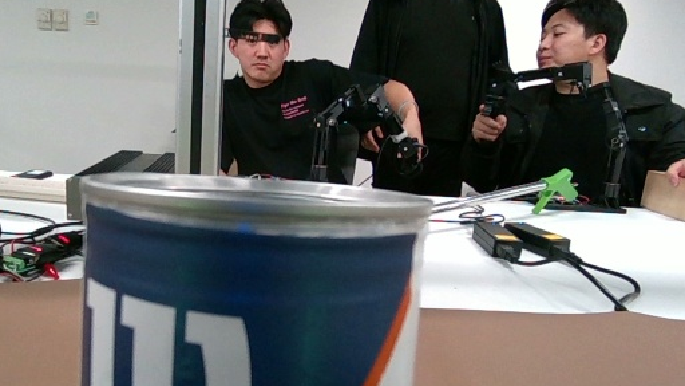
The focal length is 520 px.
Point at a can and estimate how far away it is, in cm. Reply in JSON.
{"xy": [249, 322], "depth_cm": 8.2}
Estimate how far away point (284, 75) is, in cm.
168.1
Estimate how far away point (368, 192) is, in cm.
13.2
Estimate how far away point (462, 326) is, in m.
0.534
